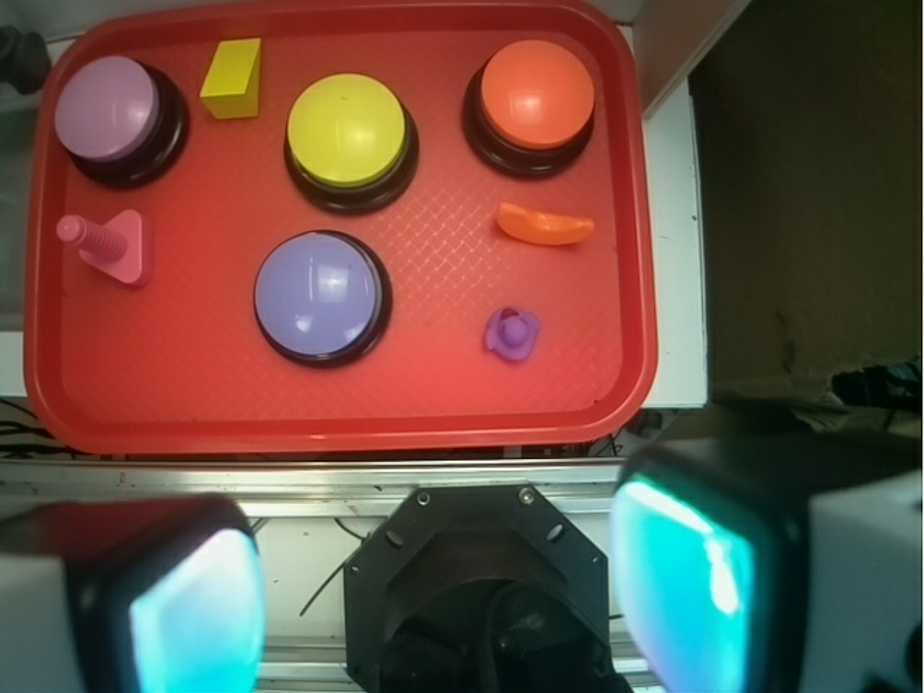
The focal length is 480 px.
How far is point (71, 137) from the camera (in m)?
0.27
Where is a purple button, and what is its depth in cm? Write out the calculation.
Location: (321, 296)
Edges: (254, 299), (389, 299)
Span in pixels = 389 - 254 = 135 px
Physical span ~ 8.1 cm
Depth = focal length * physical span / span in pixels = 480 * 8.1 / 135 = 28.8 cm
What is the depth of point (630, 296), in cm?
31.0
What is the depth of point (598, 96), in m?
0.33
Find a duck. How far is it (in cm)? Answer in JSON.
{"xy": [513, 332], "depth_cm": 28.6}
